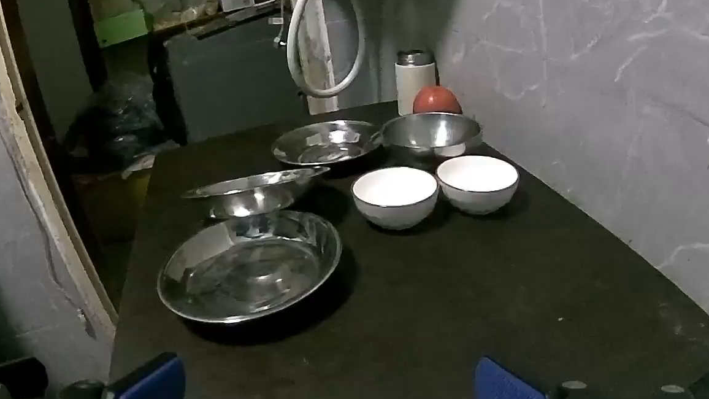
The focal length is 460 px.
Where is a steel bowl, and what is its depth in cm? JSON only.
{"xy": [244, 268], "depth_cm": 42.2}
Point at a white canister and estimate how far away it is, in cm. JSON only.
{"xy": [414, 66], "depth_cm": 68.7}
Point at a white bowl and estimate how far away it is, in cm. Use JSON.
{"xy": [394, 188], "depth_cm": 48.7}
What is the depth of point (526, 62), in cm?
47.3
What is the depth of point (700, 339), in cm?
26.5
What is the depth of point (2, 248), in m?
0.98
